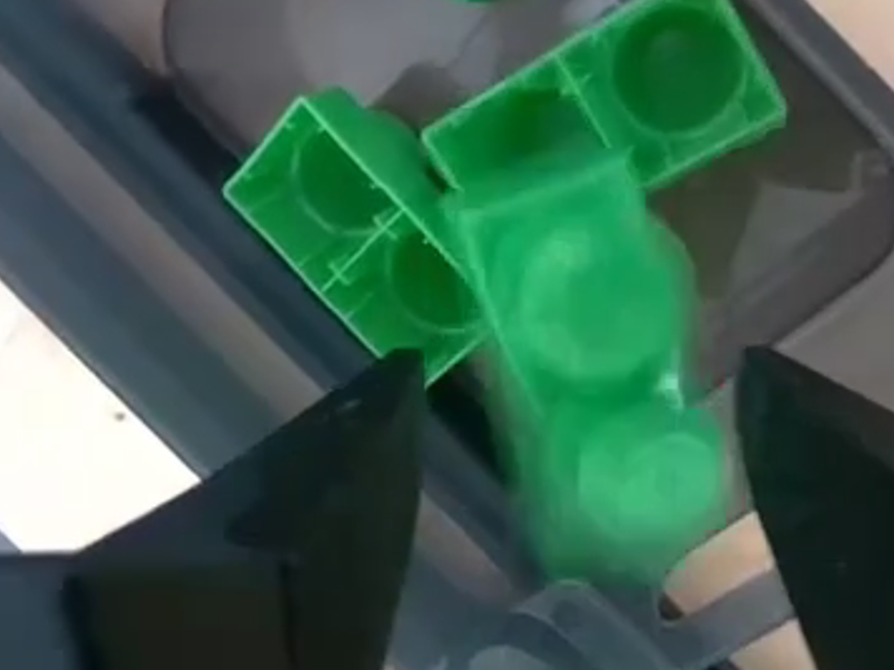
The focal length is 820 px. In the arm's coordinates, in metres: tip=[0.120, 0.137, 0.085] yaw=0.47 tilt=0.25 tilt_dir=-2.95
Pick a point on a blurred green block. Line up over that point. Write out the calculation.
Blurred green block: at (596, 377)
Spot straight below the gripper: (622, 290)
Error right in the image ≈ -0.004 m
Error up in the image ≈ -0.017 m
Image right, in the arm's axes = (cos(yaw), sin(yaw)) = (cos(0.47), sin(0.47)) = (0.892, 0.453)
Image up, in the arm's axes = (-sin(yaw), cos(yaw)) = (-0.453, 0.892)
Move = error right · image right + error up · image up = -0.004 · (0.892, 0.453) + (-0.017) · (-0.453, 0.892) = (0.004, -0.017) m
Target = tip + move = (0.120, 0.137) + (0.004, -0.017) = (0.124, 0.120) m
Length of the move = √(0.004² + (-0.017)²) = 0.017 m
Lined up before moving (within 0.02 m)? 0.017 < 0.02, so yes
